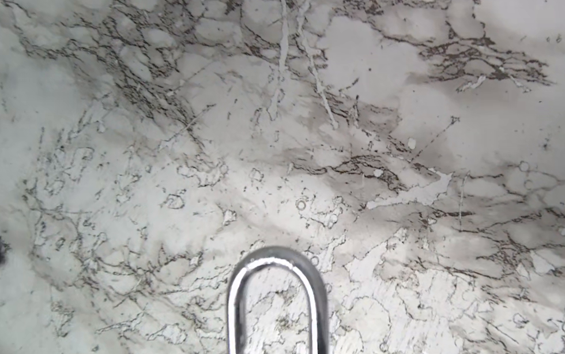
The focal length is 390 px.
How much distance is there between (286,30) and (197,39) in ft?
0.198

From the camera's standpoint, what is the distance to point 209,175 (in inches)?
9.96

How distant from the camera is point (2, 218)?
1.047ft

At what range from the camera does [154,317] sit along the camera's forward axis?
10.16 inches

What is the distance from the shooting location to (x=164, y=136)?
0.270m

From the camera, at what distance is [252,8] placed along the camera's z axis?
254mm

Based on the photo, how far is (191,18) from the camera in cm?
27.1

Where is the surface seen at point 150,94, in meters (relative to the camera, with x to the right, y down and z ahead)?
(-0.080, -0.048, 0.278)

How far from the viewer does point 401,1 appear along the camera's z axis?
0.701 ft

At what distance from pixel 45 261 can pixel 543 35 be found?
1.096 ft

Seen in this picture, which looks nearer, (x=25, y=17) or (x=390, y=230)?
(x=390, y=230)

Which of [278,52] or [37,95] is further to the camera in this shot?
[37,95]

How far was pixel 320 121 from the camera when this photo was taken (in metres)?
0.226

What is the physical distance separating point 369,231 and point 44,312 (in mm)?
226

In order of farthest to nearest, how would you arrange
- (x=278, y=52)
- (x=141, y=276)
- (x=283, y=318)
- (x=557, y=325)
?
(x=141, y=276), (x=278, y=52), (x=283, y=318), (x=557, y=325)

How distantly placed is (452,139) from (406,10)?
73 mm

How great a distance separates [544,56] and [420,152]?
7.8 centimetres

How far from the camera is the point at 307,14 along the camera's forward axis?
23.7 centimetres

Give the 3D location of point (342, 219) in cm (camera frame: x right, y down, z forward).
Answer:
(3.4, 2.2, 21.4)

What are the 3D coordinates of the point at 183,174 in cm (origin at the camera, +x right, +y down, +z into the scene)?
(-5.8, -0.1, 26.1)

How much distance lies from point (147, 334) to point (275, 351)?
0.280ft

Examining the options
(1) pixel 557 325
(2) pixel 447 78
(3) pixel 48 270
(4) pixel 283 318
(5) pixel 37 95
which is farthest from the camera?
(5) pixel 37 95

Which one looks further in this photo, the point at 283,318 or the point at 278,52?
the point at 278,52
